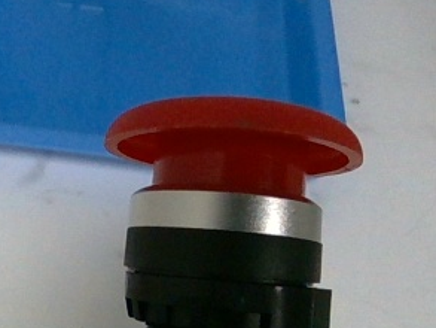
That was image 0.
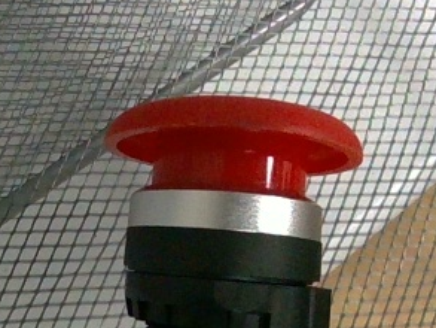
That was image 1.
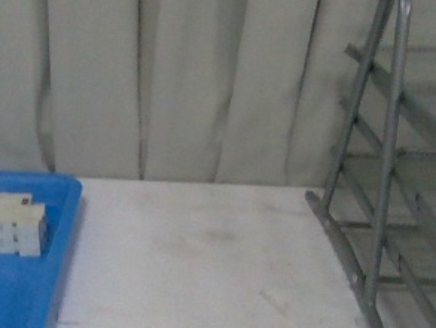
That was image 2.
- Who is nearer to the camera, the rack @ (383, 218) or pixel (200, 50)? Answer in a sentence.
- The rack @ (383, 218) is nearer the lens.
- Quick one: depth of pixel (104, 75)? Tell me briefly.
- 640 mm, roughly.
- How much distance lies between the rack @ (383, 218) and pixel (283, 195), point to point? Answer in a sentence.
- They're about 221 mm apart.
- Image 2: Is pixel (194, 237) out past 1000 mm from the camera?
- No.
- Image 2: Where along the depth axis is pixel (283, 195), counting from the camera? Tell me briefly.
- Maybe 716 mm.
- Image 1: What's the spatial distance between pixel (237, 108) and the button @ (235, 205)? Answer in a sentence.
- It's about 12 mm.
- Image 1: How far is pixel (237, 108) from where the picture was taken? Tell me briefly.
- 79 mm.
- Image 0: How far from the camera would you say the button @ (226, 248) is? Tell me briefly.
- 76 mm or so.
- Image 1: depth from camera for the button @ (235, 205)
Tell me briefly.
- Depth: 78 mm.
